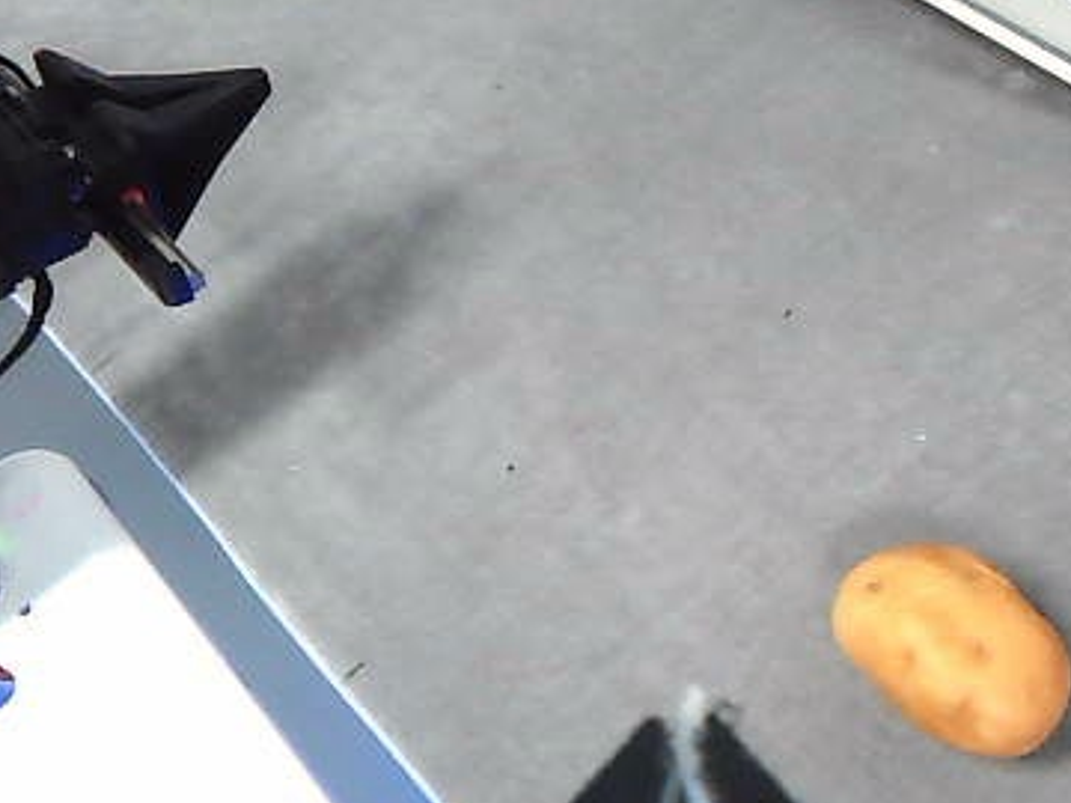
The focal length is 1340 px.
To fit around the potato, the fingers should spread 5.8 centimetres.
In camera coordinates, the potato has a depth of 46.9 centimetres.
